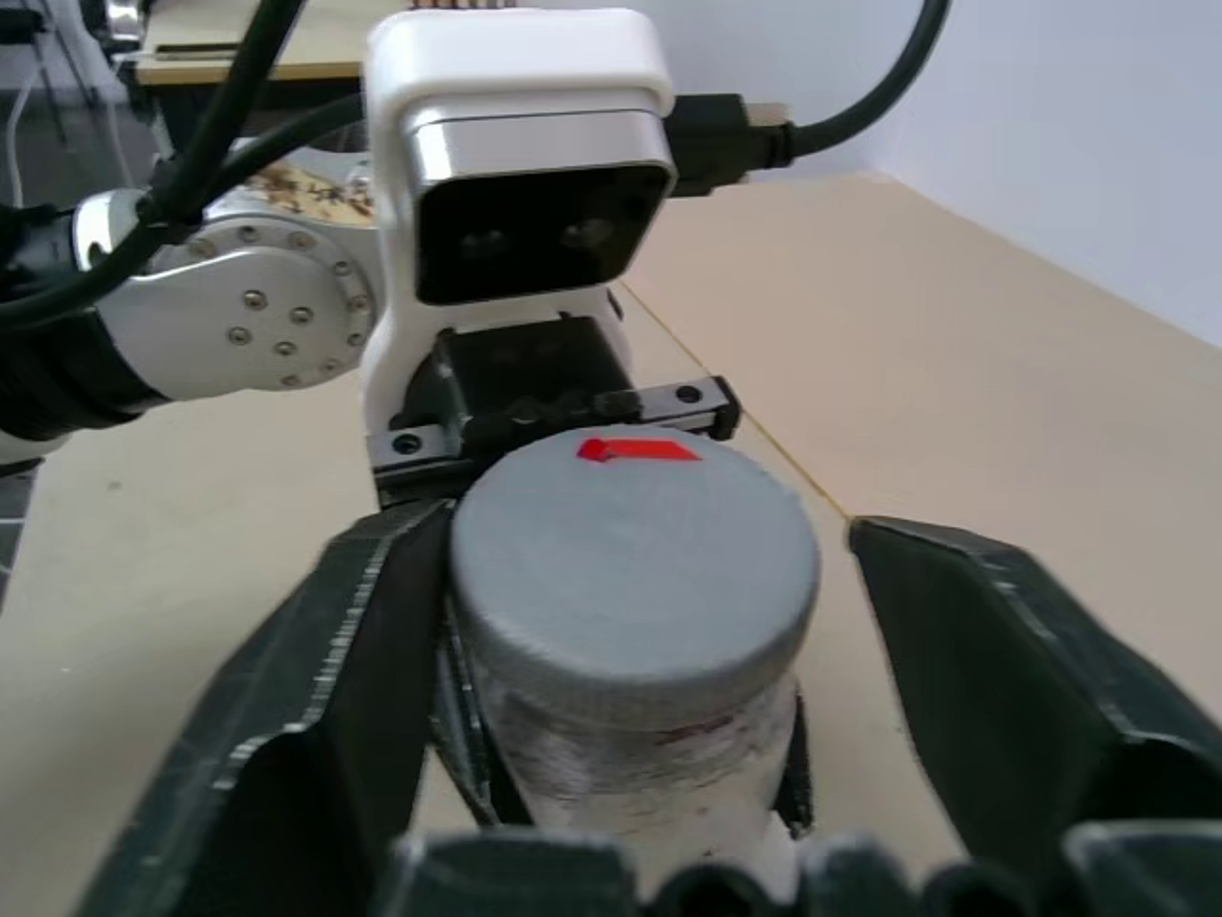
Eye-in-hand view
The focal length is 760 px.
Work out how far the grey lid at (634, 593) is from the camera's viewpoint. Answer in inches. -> Approximately 3.6 in.
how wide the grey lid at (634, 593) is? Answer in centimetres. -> Approximately 4.5 cm.
